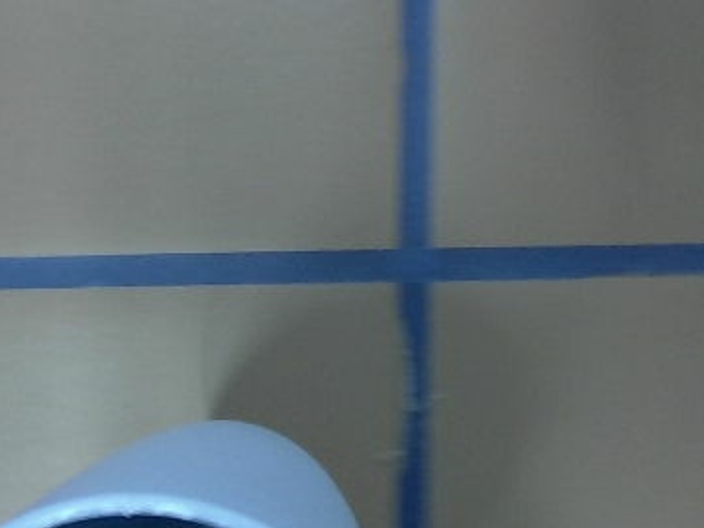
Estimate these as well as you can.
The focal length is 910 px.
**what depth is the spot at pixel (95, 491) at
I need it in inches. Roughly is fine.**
5 inches

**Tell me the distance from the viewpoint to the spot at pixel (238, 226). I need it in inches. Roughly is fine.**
11 inches

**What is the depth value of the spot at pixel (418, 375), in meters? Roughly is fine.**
0.28 meters

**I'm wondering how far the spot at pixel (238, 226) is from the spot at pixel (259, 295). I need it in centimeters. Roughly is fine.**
2 centimeters

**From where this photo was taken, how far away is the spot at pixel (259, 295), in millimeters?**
277 millimeters

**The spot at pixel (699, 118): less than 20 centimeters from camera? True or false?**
false

